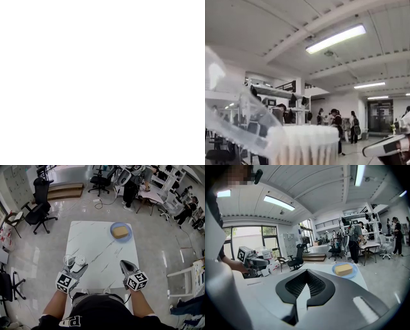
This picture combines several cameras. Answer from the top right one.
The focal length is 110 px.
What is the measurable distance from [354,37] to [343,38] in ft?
2.29

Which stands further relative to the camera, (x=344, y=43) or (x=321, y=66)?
(x=321, y=66)

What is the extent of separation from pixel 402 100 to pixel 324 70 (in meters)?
4.96

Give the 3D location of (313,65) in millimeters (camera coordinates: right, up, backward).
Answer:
(201, 557, -3959)

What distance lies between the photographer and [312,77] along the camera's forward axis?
4515 mm

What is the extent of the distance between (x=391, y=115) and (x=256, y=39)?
688.6 centimetres

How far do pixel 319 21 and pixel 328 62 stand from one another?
5.604ft

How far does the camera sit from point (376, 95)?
19.404 ft

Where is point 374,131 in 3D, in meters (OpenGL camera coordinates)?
(3.853, -2.446, -5.504)

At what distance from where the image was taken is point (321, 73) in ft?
14.22

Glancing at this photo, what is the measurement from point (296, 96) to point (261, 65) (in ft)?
4.46

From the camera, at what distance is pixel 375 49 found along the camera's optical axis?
9.557 ft

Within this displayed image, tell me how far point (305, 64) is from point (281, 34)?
1.53 meters

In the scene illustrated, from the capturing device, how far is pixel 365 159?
2514 mm

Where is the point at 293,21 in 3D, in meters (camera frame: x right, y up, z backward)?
(-0.236, 1.171, -2.186)

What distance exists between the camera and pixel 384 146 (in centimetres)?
20.1

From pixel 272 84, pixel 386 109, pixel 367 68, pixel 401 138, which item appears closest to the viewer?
pixel 401 138

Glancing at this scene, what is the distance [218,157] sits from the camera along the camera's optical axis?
140.0 cm

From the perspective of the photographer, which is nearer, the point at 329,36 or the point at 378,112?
the point at 329,36

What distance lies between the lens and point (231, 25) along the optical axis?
2.01 m

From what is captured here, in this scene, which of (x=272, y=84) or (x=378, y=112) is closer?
(x=378, y=112)

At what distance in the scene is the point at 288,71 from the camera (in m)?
3.93

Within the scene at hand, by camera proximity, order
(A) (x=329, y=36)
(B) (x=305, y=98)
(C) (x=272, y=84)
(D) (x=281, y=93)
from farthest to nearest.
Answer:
(C) (x=272, y=84)
(B) (x=305, y=98)
(D) (x=281, y=93)
(A) (x=329, y=36)
